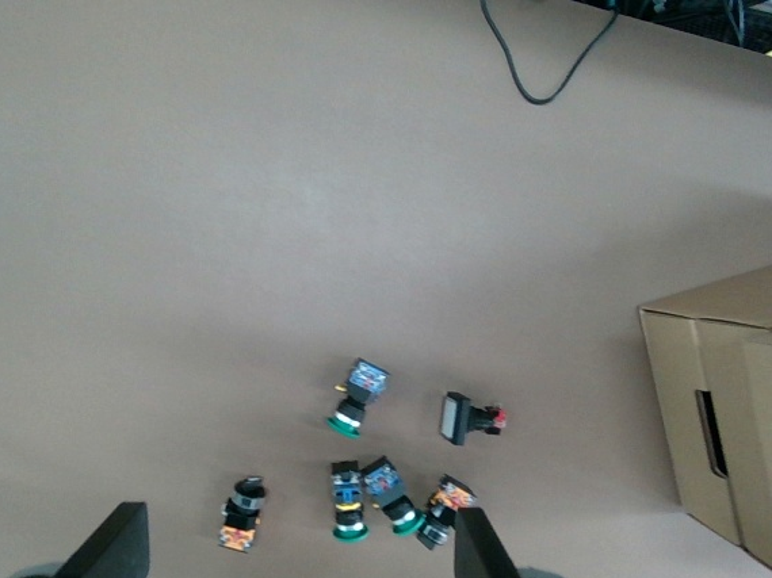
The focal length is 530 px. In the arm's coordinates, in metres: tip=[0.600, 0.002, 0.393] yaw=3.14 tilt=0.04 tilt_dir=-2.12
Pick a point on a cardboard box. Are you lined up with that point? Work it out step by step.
Cardboard box: at (707, 332)
Going straight down, the gripper lands at: (320, 353)
Error right in the image ≈ 0.341 m
Error up in the image ≈ 0.028 m
Image right, in the arm's axes = (cos(yaw), sin(yaw)) = (cos(3.14), sin(3.14)) = (-1.000, 0.002)
Image up, in the arm's axes = (-sin(yaw), cos(yaw)) = (-0.002, -1.000)
Move = error right · image right + error up · image up = 0.341 · (-1.000, 0.002) + 0.028 · (-0.002, -1.000) = (-0.341, -0.027) m
Target = tip + move = (0.600, 0.002) + (-0.341, -0.027) = (0.259, -0.025) m
Length of the move = √((-0.341)² + (-0.027)²) = 0.342 m
Lined up (within 0.02 m)? 0.342 ≥ 0.02, so no
